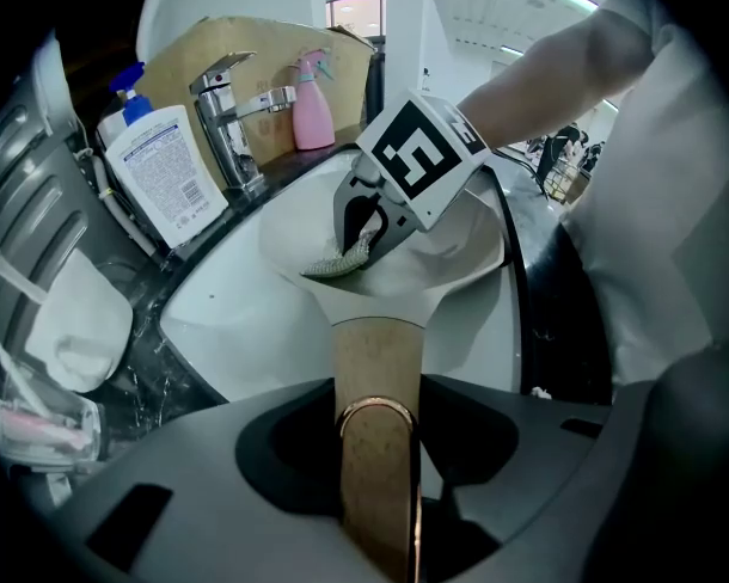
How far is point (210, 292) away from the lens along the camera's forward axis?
0.608 feet

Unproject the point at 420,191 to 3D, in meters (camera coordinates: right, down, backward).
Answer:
(0.039, -0.071, -0.116)

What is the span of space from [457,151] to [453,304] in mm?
121

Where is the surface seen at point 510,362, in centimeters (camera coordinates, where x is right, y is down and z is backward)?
(11.0, 5.4, -10.8)

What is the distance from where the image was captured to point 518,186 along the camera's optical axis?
0.21m

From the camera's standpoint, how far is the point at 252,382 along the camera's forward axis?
0.13 m

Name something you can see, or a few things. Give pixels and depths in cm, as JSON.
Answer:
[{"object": "scrubber", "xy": [336, 267], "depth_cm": 21.1}, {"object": "pan", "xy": [465, 247], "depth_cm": 20.6}]

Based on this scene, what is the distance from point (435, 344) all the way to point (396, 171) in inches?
5.41

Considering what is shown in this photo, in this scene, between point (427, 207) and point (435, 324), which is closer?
point (427, 207)

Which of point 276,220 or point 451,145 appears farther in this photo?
point 276,220

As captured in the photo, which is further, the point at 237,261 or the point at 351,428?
the point at 237,261

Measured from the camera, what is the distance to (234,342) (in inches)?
6.10

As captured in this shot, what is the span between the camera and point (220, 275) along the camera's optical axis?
0.616ft

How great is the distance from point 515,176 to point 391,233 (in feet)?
0.98

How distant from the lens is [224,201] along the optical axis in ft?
0.62

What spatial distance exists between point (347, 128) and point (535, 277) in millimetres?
615

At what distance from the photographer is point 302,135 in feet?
0.95

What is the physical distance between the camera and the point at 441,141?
0.273ft
